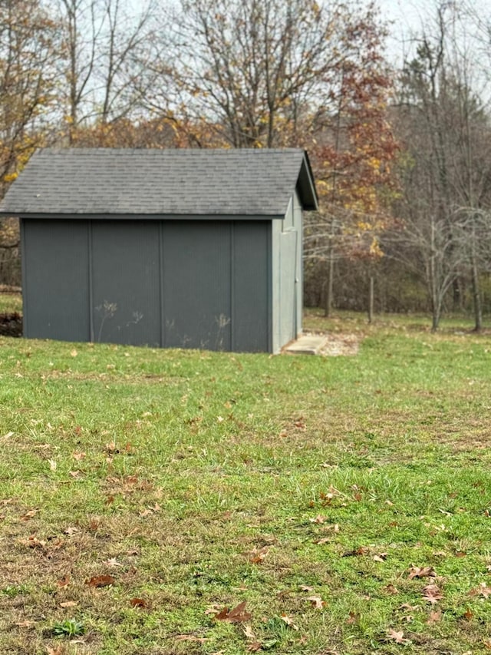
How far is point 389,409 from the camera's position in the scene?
8.41 meters

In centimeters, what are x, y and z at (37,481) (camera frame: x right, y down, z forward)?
(-153, 113, 559)

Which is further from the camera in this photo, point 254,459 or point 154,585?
point 254,459

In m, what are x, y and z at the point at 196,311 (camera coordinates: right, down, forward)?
(-0.97, -0.32, 15.23)

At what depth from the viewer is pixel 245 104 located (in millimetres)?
24656

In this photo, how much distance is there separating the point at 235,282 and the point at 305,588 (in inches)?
445

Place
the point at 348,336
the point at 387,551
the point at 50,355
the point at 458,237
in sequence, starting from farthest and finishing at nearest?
1. the point at 458,237
2. the point at 348,336
3. the point at 50,355
4. the point at 387,551

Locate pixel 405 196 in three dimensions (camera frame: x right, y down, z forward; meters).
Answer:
(6.07, -4.95, 28.89)

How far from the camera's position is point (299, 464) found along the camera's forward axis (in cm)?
622

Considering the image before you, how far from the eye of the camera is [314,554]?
4.34 metres

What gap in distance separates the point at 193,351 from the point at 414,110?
23825mm

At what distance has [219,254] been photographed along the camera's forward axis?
15031mm

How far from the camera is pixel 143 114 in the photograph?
93.5 feet

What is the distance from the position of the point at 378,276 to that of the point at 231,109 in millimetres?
7787

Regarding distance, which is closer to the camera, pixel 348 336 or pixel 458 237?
pixel 348 336

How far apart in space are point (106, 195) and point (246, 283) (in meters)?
3.41

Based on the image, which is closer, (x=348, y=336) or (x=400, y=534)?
(x=400, y=534)

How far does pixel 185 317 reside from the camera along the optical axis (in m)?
15.3

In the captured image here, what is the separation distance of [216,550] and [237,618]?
0.85 metres

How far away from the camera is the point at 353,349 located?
51.4ft

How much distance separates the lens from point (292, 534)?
468 centimetres

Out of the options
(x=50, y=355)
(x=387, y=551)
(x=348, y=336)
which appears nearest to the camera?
(x=387, y=551)

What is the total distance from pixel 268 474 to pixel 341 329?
575 inches
